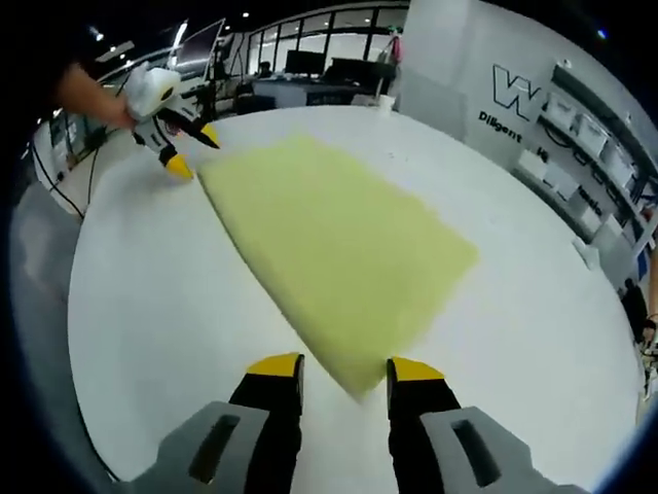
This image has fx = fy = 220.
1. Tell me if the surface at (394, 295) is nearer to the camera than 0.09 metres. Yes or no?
No
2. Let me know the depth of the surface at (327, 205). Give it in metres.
The surface at (327, 205) sits about 0.244 metres away.
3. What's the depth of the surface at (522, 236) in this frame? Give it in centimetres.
Around 30.7 centimetres.
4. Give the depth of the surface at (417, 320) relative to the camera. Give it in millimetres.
Maybe 164 millimetres.
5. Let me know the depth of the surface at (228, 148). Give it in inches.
13.2 inches.
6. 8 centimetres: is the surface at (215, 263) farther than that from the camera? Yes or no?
Yes
